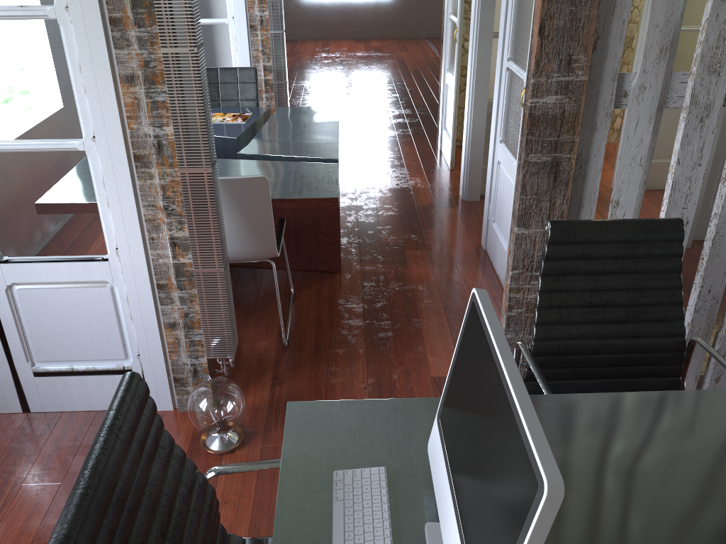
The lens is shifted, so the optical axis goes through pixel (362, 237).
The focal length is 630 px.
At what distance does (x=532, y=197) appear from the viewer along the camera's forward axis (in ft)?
7.08

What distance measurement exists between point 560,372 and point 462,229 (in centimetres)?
224

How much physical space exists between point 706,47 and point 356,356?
1.90 m

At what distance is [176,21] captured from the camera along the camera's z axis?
1.96 m

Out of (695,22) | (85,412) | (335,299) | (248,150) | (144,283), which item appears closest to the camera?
(144,283)

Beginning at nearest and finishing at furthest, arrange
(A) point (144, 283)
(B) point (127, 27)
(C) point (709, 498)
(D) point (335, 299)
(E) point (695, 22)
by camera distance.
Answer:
1. (C) point (709, 498)
2. (B) point (127, 27)
3. (A) point (144, 283)
4. (D) point (335, 299)
5. (E) point (695, 22)

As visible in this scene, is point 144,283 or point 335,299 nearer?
point 144,283

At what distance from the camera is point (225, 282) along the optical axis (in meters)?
2.35

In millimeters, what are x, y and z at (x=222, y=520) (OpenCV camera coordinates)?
(-482, 976, 2161)

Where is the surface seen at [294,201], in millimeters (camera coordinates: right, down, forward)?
(-330, -171, 3026)

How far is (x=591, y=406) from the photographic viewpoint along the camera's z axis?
1.59 m

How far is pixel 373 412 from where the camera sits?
1.58 meters

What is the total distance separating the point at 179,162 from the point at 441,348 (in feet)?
5.11

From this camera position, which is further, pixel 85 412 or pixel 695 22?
pixel 695 22

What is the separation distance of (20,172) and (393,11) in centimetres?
989

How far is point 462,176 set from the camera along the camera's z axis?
460cm

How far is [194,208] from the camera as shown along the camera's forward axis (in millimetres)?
2207

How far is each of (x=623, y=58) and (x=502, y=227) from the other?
2.86m

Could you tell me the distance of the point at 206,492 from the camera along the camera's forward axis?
1451mm

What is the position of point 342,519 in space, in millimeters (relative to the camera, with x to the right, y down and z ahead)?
(-41, 577, 1281)

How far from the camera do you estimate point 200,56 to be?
2.01 m

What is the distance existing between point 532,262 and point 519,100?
3.94 feet
